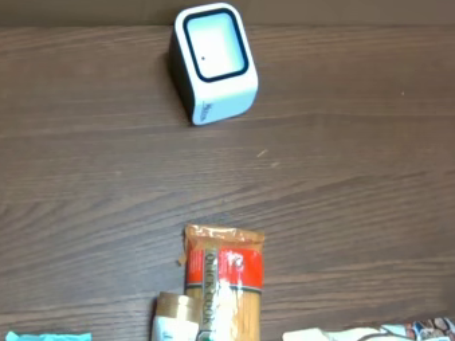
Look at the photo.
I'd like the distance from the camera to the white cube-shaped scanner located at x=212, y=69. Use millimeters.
530 mm
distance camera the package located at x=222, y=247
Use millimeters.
505 mm
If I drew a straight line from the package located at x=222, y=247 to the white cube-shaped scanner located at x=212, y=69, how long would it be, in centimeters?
21.7 cm
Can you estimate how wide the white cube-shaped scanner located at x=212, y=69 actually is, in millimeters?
101 mm
